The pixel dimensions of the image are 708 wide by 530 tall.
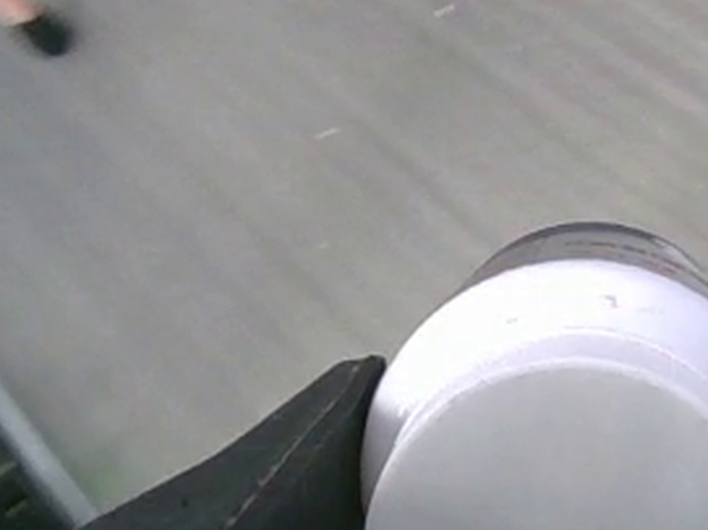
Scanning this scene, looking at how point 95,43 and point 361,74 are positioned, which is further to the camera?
point 95,43

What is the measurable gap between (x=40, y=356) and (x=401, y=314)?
0.749 ft

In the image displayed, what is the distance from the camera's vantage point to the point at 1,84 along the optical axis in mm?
624

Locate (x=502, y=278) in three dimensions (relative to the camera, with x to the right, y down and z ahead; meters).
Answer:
(0.017, 0.001, 0.125)

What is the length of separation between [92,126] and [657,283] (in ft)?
1.588

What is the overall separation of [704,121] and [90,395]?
335 mm

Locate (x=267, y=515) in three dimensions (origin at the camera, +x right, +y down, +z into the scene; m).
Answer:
(-0.007, 0.021, 0.099)

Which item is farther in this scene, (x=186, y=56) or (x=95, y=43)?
(x=95, y=43)

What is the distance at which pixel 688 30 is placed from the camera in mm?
362

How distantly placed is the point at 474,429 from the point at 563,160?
0.301 meters

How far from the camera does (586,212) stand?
1.268 feet

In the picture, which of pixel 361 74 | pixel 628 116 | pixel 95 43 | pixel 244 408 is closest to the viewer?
pixel 628 116

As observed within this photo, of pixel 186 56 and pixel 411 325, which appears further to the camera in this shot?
pixel 186 56

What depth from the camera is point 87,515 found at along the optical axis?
0.567 meters

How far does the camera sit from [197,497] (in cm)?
10.3

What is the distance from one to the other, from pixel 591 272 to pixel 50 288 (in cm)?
50.1

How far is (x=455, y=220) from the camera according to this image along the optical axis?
16.76 inches

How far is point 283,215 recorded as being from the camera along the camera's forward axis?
1.596 ft

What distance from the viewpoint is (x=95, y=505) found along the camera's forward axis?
1.856 ft

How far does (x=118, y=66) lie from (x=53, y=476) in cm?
19.8

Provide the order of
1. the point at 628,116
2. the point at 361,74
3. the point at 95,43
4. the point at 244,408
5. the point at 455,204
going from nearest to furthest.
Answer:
the point at 628,116 → the point at 455,204 → the point at 361,74 → the point at 244,408 → the point at 95,43

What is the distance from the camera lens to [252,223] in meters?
0.499

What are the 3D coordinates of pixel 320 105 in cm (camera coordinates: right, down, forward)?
(-1.1, -6.5, 47.4)
